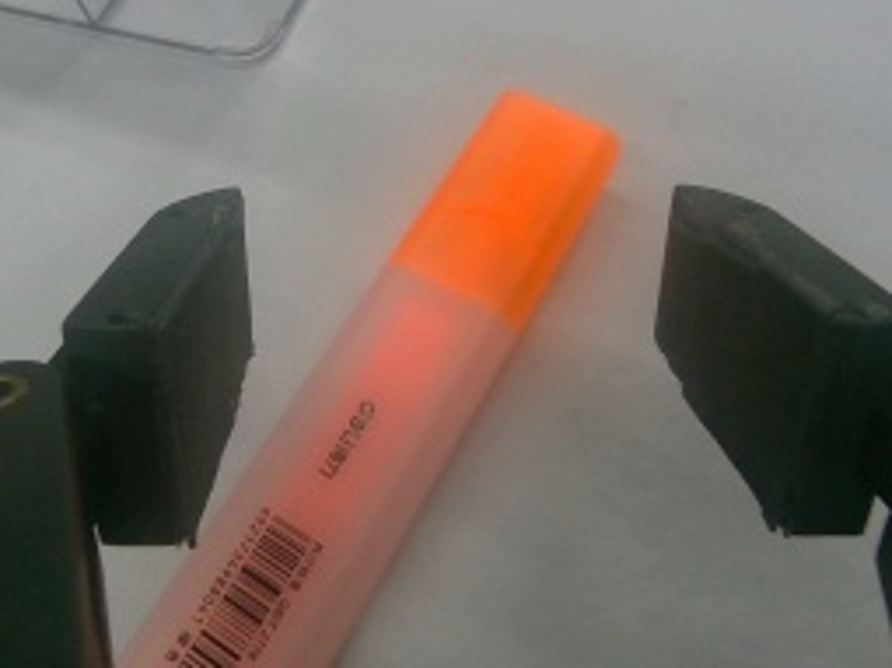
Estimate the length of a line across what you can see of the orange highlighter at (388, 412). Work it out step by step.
Actual size ≈ 2.3 cm
Edges: (320, 368), (449, 452)
Size in pixels = √((449 - 320)² + (452 - 368)²) = 154 px
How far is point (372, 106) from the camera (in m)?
0.156
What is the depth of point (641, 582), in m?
0.111
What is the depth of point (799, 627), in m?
0.107
